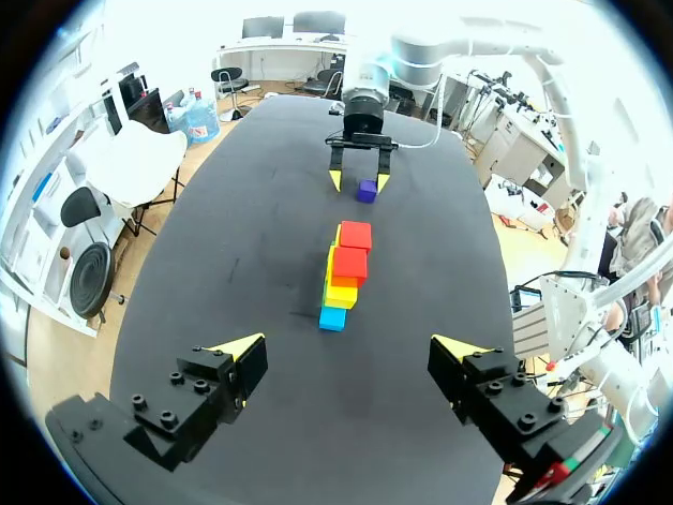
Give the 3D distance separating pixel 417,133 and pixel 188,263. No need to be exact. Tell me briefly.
I'd say 674 millimetres.
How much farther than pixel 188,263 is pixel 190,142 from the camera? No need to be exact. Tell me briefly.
1267 millimetres behind.
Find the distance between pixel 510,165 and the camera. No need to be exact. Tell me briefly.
It's roughly 1441 millimetres from the lens.
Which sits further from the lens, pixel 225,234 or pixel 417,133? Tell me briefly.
Pixel 417,133 is the farther one.
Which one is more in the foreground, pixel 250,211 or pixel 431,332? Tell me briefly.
Pixel 431,332.
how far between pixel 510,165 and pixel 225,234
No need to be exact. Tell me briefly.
Just about 2163 millimetres.
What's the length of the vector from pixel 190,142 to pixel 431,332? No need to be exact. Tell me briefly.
They're about 2269 millimetres apart.
